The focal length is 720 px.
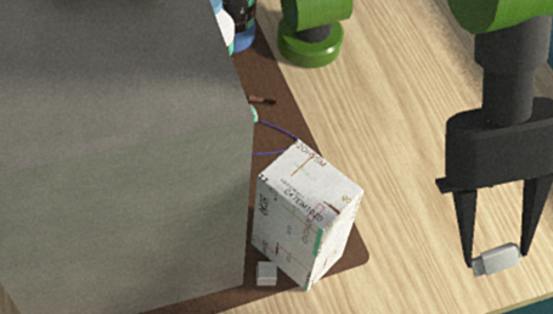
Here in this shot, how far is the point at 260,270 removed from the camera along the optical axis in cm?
85.7

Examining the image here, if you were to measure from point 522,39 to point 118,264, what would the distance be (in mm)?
434

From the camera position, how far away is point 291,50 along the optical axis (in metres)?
1.037

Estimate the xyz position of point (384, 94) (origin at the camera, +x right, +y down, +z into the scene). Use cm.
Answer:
(15.7, -9.1, 104.4)

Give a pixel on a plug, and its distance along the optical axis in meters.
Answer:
(496, 259), 0.710 meters

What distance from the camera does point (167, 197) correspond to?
64.1 centimetres

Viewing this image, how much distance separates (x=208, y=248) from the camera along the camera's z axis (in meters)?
0.756

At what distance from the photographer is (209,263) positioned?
2.585ft

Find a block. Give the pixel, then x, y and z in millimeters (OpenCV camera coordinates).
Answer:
(266,273), at (-12, 139, 856)

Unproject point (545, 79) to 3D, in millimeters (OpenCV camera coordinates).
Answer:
(404, -116, 1080)

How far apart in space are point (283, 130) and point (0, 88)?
1.555 ft

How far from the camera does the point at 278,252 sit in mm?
854

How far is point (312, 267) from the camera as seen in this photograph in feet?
2.657

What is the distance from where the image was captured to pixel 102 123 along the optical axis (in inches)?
22.32

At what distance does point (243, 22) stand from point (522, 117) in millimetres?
518

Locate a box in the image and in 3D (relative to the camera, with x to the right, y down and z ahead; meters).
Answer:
(303, 213), at (0.027, 0.058, 0.741)

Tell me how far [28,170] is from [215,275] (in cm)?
32.7
